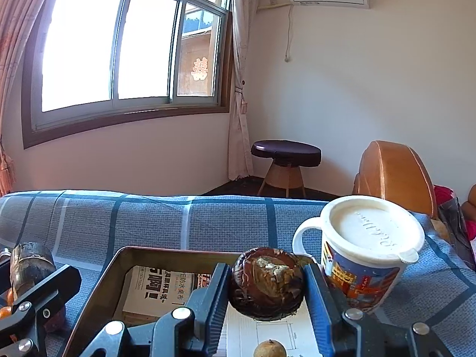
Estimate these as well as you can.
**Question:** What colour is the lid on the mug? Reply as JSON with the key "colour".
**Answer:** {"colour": "white"}

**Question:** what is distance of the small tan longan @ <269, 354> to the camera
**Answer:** It's about 14.6 centimeters away.

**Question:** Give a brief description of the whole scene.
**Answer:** A black gripper holds a dark round fruit above a tray containing printed paper and a small tan round item. A lidded mug stands to the right on a cloth-covered table. Behind it are a window with curtains, a round stool and a brown padded seat.

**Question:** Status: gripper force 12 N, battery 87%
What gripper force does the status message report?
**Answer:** 12 N

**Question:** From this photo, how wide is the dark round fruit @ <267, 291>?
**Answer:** Just about 3.6 centimeters.

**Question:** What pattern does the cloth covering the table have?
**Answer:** The cloth has a plaid pattern of crossing stripes.

